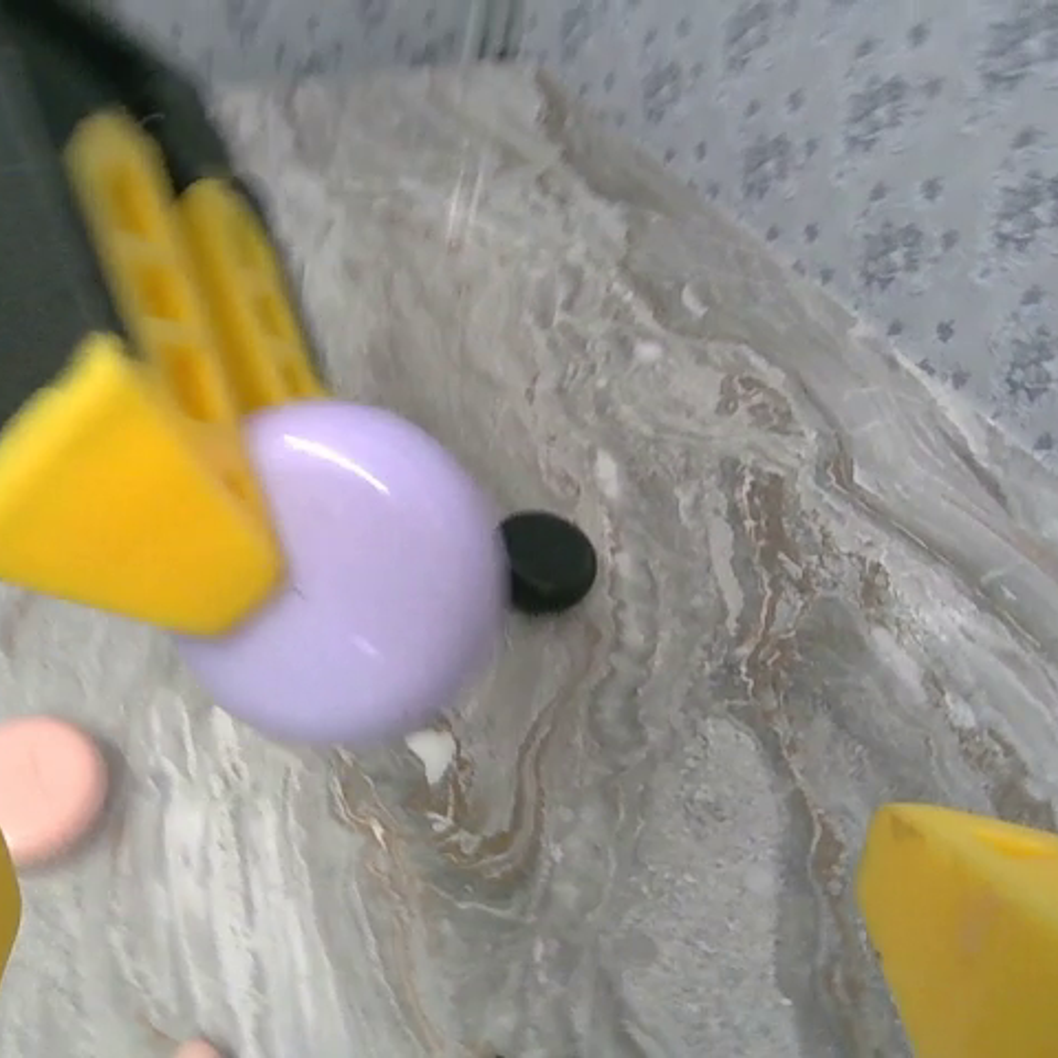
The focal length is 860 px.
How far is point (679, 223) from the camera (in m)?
0.609
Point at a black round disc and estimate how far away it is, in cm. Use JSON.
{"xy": [547, 560], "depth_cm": 36.8}
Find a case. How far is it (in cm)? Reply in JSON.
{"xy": [360, 578], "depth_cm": 11.8}
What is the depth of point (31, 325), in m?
0.095
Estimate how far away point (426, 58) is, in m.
0.784
